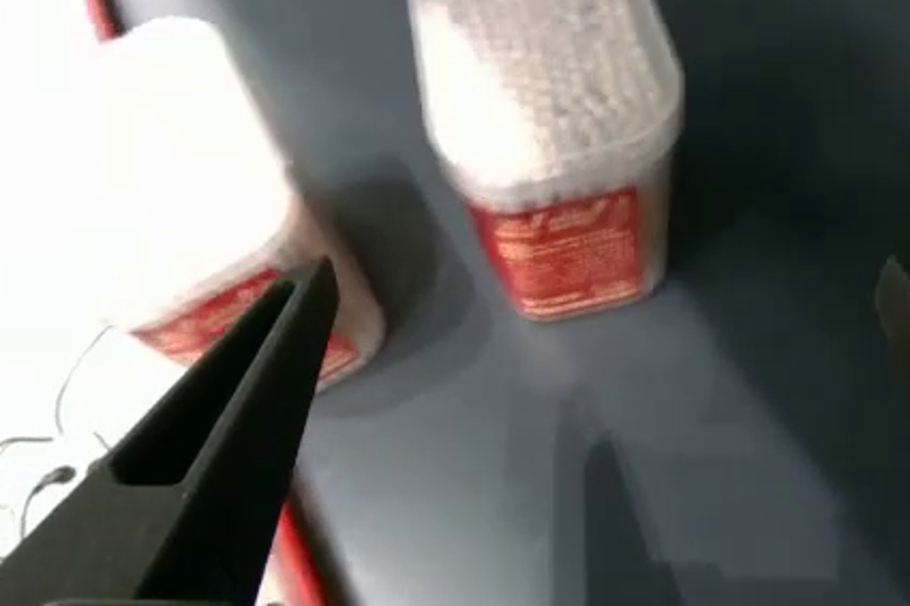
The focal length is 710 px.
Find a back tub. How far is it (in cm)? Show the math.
Location: (551, 114)
Opposite edges: (433, 147), (684, 84)
Apparent size = √((684 − 433)² + (147 − 84)²) = 259 px
Actual size ≈ 6.6 cm
Distance = focal length × actual size ÷ apparent size = 710 × 6.6 ÷ 259 = 18.1 cm
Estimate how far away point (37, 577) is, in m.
0.07
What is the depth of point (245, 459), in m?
0.09
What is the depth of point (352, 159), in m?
0.28
